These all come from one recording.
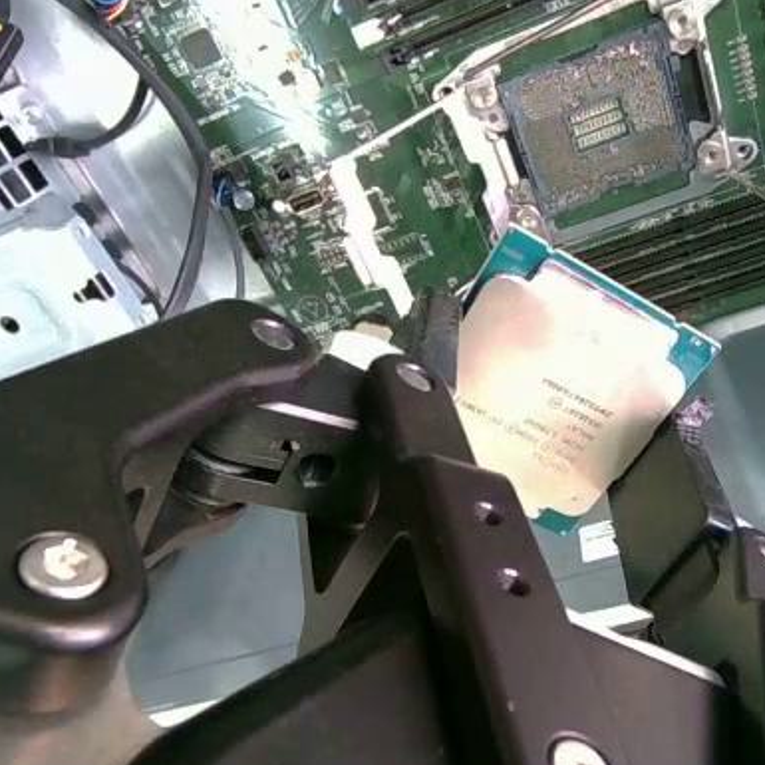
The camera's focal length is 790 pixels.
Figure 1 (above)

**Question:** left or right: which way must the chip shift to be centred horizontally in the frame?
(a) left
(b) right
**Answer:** a

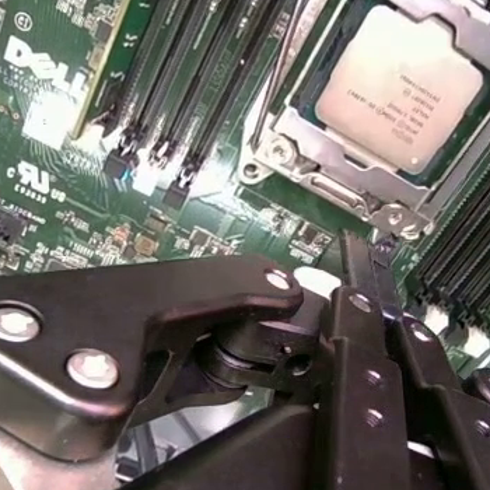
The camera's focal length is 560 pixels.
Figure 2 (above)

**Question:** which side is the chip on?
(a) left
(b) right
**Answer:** b

